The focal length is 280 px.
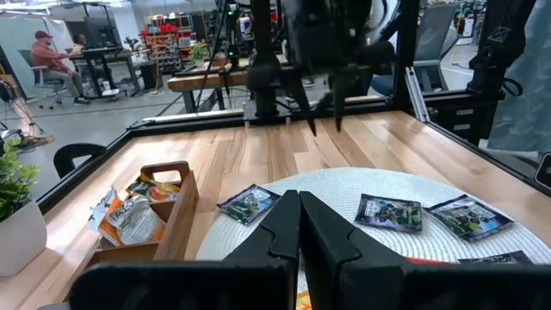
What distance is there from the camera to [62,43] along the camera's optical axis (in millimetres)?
3637

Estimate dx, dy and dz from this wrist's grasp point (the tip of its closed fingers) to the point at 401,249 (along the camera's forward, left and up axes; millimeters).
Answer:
(192, -124, -80)

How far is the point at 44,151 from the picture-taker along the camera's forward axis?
2.763 m

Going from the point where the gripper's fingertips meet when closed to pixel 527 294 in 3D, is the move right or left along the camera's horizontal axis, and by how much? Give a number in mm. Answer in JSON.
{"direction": "right", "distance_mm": 22}

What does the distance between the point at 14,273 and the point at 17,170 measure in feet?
0.395

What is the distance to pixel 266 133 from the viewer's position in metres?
0.668

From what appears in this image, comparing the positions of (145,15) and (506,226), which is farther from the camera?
(145,15)

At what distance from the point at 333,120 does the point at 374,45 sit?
38.1cm

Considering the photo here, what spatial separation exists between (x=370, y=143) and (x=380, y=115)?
0.616 feet

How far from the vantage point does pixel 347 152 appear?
0.536m

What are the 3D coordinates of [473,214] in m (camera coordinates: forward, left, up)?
(0.333, -0.237, -0.069)

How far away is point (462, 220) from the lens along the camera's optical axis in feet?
1.072

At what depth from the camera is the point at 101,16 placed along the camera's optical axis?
3770mm

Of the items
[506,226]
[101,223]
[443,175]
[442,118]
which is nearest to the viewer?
[101,223]

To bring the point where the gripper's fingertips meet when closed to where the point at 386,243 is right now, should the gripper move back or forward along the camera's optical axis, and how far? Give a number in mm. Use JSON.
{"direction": "forward", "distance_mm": 202}

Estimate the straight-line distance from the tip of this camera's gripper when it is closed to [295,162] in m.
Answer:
0.409

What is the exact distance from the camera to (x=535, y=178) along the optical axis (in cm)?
38.2

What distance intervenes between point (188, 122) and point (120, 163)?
0.723 ft

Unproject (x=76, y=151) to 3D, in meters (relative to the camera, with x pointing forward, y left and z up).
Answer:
(0.600, 0.439, 0.013)

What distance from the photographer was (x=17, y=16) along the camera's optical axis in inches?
134.15

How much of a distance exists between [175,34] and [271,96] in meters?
3.802

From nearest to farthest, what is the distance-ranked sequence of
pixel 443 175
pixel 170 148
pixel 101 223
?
pixel 101 223, pixel 443 175, pixel 170 148

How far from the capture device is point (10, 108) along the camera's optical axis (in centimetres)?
334.1

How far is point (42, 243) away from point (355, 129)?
0.588 m

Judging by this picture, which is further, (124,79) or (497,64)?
(124,79)

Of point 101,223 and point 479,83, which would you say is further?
point 479,83

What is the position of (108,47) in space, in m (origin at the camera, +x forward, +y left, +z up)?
(3.863, 2.366, 1.541)
